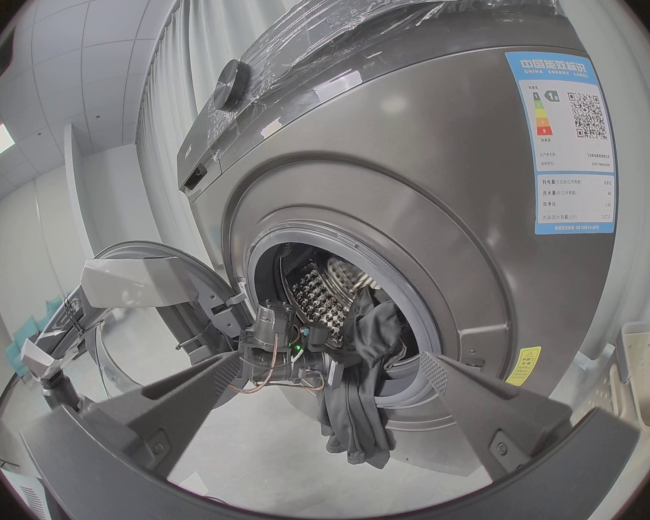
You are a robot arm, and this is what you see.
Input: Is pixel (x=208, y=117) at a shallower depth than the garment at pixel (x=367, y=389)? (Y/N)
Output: Y
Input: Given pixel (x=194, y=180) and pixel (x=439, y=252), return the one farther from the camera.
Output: pixel (x=194, y=180)
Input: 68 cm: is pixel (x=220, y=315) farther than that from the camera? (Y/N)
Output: N
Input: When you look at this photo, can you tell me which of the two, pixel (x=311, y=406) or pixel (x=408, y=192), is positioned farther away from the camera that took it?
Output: pixel (x=311, y=406)
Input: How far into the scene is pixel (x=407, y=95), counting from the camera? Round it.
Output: roughly 9 cm
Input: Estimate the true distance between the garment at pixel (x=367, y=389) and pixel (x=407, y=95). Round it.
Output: roughly 38 cm
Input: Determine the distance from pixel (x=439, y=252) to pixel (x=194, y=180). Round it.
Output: roughly 39 cm
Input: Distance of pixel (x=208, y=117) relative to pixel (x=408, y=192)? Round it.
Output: roughly 28 cm
